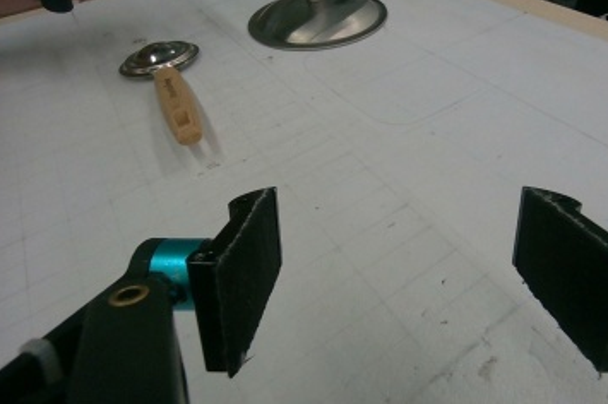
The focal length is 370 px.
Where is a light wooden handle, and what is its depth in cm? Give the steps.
Pixel: (178, 108)
Edges: (164, 110), (193, 100)
Span in pixels = sqrt((193 - 164)^2 + (110 - 100)^2) = 31 px
Physical span ≈ 2.0 cm
Depth = focal length * physical span / span in pixels = 370 * 2.0 / 31 = 23.9 cm
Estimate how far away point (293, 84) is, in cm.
31.0
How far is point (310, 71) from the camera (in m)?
0.323
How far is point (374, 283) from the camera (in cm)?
18.2
